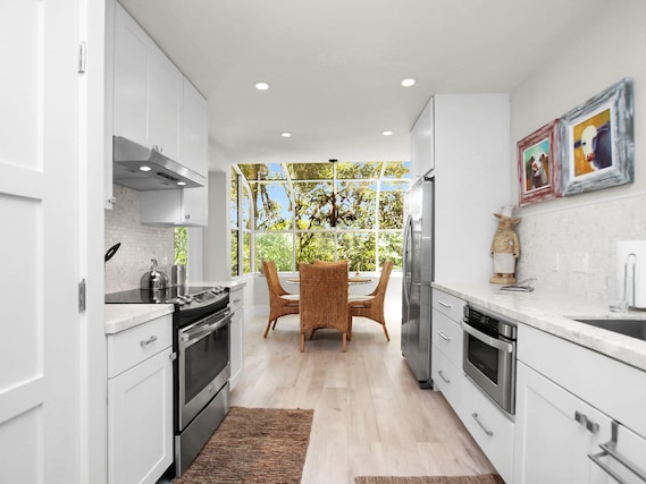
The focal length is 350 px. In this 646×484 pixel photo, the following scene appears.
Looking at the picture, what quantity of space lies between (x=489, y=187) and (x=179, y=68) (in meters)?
2.54

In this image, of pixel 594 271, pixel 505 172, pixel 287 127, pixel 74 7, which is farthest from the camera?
pixel 287 127

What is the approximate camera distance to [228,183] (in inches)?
211

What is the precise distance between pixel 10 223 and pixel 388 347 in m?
3.84

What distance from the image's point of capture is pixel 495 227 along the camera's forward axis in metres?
2.87

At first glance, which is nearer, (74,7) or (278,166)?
(74,7)

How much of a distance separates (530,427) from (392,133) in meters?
3.25

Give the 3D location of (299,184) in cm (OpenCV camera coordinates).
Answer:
(-45, -110, 663)

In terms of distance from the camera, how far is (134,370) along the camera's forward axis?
4.74ft

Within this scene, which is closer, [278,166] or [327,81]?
[327,81]

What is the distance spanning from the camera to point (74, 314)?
45.5 inches

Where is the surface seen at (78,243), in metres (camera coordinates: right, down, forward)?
(-0.82, 0.00, 1.18)

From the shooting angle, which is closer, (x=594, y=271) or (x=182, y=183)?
(x=594, y=271)

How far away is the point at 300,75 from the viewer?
2616 mm

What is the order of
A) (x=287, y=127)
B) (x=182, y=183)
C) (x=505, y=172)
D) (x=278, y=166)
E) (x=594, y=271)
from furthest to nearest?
(x=278, y=166), (x=287, y=127), (x=505, y=172), (x=182, y=183), (x=594, y=271)

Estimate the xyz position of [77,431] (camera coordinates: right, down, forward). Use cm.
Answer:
(-81, 63, 117)

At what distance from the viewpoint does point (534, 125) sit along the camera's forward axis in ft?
8.20

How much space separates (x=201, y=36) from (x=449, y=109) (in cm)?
195

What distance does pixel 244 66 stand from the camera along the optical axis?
2.48 m

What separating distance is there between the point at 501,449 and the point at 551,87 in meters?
2.22

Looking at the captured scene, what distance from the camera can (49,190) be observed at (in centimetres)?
106

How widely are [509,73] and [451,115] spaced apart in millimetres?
496

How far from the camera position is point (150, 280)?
2385mm
